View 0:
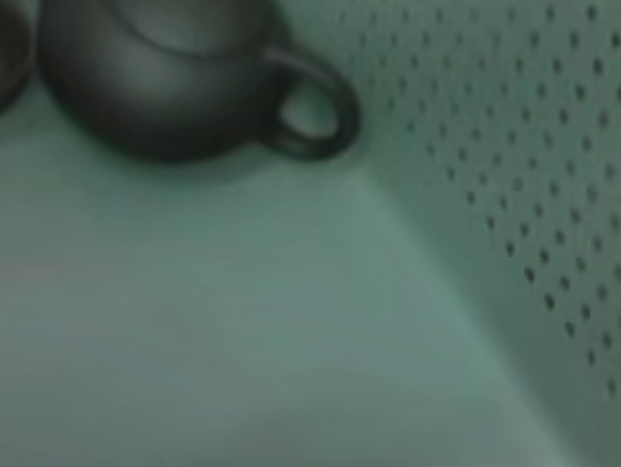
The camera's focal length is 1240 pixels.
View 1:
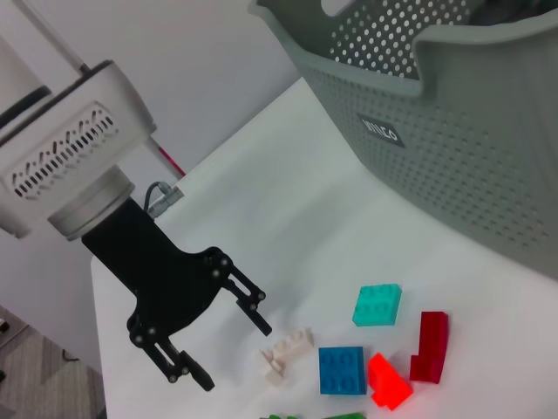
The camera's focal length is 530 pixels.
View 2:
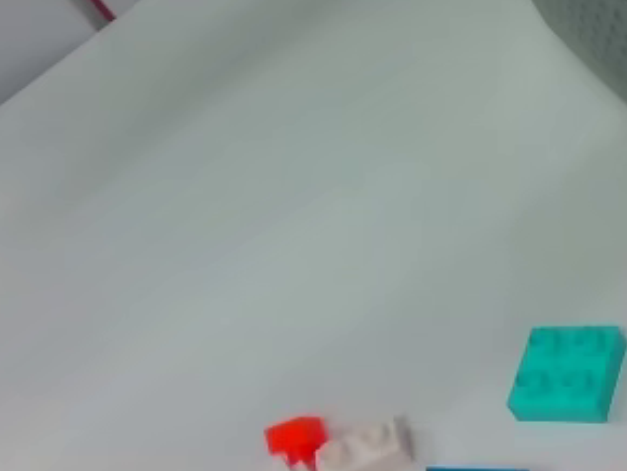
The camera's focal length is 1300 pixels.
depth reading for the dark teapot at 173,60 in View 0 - 37 centimeters
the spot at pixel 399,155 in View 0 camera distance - 42 centimeters
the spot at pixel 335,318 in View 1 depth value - 42 centimeters
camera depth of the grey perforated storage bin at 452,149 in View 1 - 30 centimeters
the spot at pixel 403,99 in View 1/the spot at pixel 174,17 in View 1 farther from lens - the spot at pixel 174,17 in View 1
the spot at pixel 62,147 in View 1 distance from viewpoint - 30 centimeters
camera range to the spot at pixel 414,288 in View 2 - 49 centimeters
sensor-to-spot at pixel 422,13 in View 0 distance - 38 centimeters
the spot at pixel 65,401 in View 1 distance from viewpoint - 200 centimeters
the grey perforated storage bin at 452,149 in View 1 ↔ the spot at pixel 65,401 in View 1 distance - 206 centimeters
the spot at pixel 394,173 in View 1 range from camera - 42 centimeters
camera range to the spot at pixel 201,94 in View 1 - 79 centimeters
